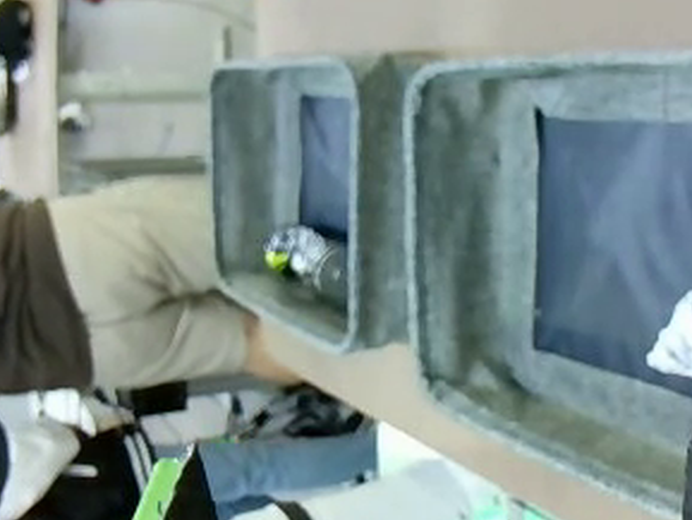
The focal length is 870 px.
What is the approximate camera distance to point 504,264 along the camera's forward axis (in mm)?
587

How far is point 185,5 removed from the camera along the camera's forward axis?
138.26 inches

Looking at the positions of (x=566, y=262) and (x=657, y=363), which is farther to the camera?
(x=566, y=262)

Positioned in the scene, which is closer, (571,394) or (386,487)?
(571,394)

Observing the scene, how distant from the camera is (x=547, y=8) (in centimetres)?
54.6

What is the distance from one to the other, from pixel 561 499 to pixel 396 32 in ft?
1.28

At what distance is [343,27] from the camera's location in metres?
0.78

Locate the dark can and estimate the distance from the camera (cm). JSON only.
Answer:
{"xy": [302, 257], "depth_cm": 78.8}

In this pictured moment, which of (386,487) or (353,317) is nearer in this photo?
(353,317)

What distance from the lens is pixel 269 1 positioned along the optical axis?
909 mm

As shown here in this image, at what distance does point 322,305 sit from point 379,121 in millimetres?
238

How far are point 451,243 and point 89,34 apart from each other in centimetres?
465.5

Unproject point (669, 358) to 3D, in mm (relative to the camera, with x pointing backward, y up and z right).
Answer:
(-443, -53, 171)

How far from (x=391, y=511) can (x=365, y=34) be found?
47.9 centimetres

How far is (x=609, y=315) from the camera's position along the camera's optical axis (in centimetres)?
51.8

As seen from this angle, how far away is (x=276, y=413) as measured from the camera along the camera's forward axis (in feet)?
8.77

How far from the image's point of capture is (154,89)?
2584 mm

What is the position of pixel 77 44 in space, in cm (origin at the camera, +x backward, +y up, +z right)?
(-500.5, 127.3, -162.3)
